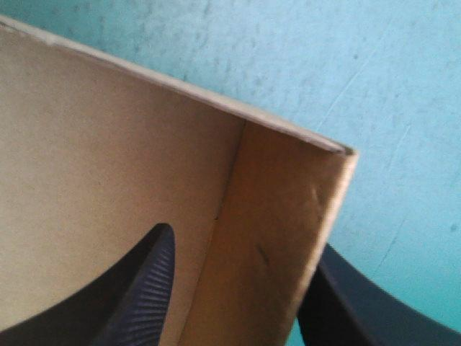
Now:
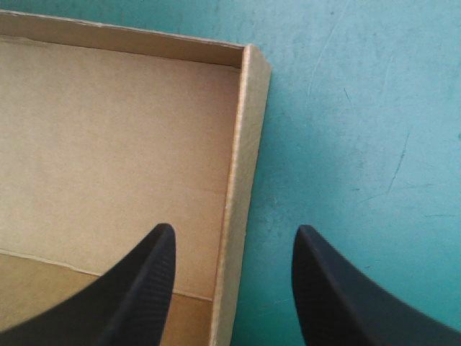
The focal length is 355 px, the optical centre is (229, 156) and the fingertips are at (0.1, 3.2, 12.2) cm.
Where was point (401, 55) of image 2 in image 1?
[418, 126]
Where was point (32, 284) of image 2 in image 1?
out of view
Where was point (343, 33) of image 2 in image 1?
[363, 86]
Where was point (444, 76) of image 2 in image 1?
[454, 160]
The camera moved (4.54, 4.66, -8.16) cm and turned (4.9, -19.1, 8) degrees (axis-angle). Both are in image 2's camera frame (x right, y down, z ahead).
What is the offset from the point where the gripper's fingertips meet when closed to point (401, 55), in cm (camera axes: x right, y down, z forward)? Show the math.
Match in image 1: (418, 126)
Lens distortion: small
With the camera's turn undone = (418, 126) rotated by (-4.9, 19.1, -8) degrees = (602, 109)
Parallax in x = 602 − 401 = 201 px
Pixels from centre = 602 − 229 = 373 px
Depth = (focal length × move right − pixels from centre × move ahead) / parallax = (355 × 4.54 − 373 × (-8.16)) / 201 = (1611.7 − (-3043.68)) / 201 = 4655.38 / 201 = 23.2 cm
Right of the camera = (x − centre x) × depth / focal length = (401 − 229) × 23.2 / 355 = 11.2 cm
Down from the camera = (y − centre y) × depth / focal length = (55 − 156) × 23.2 / 355 = -6.6 cm
Offset = (right, down, depth) − fingertips = (11.2, -6.6, 23.2) − (0.1, 3.2, 12.2) = (11.1, -9.8, 11.0) cm
Is that point where the fingertips would close? no
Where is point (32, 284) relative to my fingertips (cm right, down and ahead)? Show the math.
Match in image 1: out of view, so can't triangulate
Depth by eye ≈ 26.7 cm
Right of the camera ≈ -14.7 cm
Down from the camera ≈ 9.5 cm
Offset = (right, down, depth) − fingertips = (-14.7, 9.5, 26.7) − (0.1, 3.2, 12.2) = (-14.8, 6.3, 14.5) cm
Is that point where the fingertips would close? no
